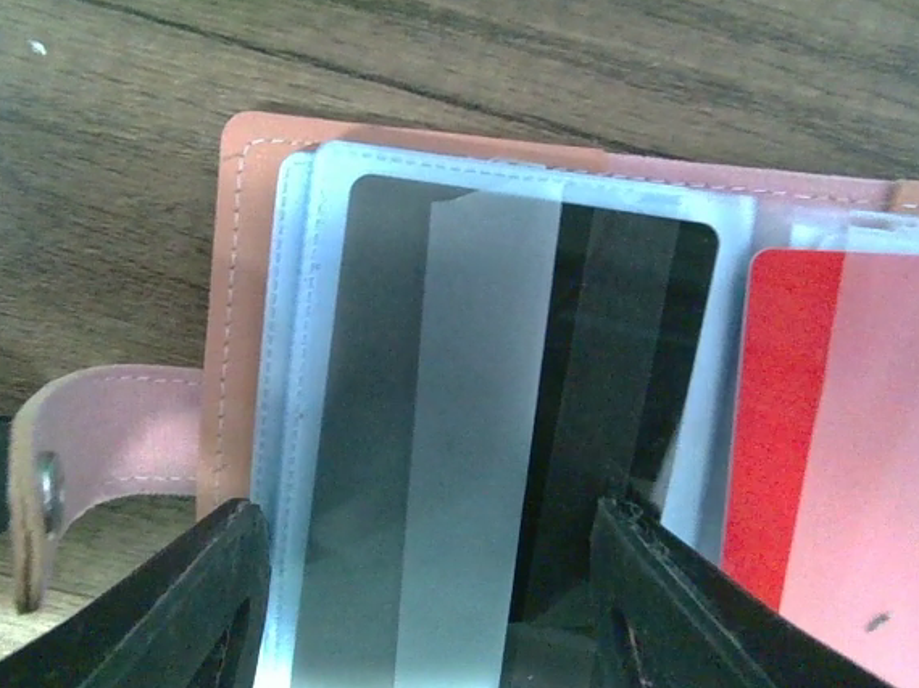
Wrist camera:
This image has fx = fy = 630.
Should the red-and-white card at x=829, y=426 be moved right or left so that it lands in the horizontal middle of the photo?
Left.
Would a person carrying the dark card at x=618, y=347 over to the red-and-white card at x=829, y=426 have to move it toward the right or the left side of the photo?
Right.
In the image, which vertical direction moves the gripper away from the dark card at x=618, y=347?
Down.
